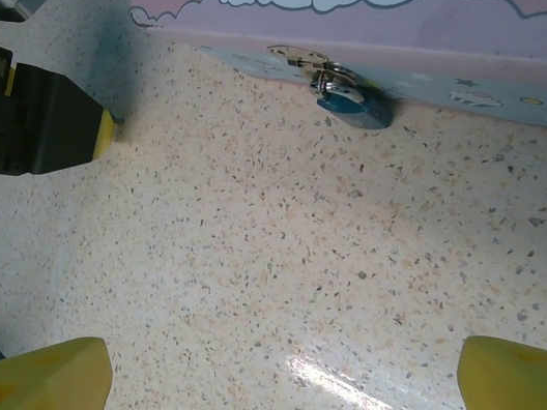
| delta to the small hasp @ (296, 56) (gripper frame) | 0.5 cm to the right, then 5.8 cm up, then 7.3 cm forward. |
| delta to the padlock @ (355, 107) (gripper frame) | 2.9 cm to the right, then 3.7 cm up, then 9.1 cm forward. |
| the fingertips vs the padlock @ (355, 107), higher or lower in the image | Lower. |
